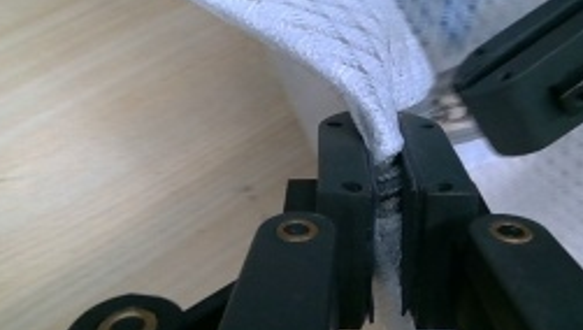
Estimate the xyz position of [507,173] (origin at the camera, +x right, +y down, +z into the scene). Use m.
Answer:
(0.084, 0.003, 0.189)

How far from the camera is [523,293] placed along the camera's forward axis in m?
0.06

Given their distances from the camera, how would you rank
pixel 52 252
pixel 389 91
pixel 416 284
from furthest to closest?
pixel 52 252 → pixel 389 91 → pixel 416 284

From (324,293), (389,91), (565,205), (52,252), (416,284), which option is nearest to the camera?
(324,293)

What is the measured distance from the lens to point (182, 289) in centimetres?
15.7

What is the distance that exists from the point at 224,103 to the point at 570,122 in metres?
0.11

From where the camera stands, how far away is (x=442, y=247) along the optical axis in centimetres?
8.2

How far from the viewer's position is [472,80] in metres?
0.12

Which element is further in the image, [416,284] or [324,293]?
[416,284]

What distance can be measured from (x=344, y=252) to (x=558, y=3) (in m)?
0.07

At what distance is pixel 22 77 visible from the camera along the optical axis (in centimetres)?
17.2

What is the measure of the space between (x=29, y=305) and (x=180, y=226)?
0.149 ft

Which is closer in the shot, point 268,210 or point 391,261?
point 391,261

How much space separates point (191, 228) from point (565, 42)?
0.12m

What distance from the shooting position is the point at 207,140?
175mm

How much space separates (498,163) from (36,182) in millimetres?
160

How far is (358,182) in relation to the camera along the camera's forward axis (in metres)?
0.09

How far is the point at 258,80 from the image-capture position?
187 millimetres

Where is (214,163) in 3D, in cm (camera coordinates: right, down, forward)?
(-2.5, 0.0, 17.3)

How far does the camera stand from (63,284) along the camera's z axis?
0.15 metres

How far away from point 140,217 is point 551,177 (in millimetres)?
153

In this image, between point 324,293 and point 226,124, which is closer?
point 324,293

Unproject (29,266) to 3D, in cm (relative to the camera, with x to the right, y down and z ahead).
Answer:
(-7.5, 2.9, 15.3)
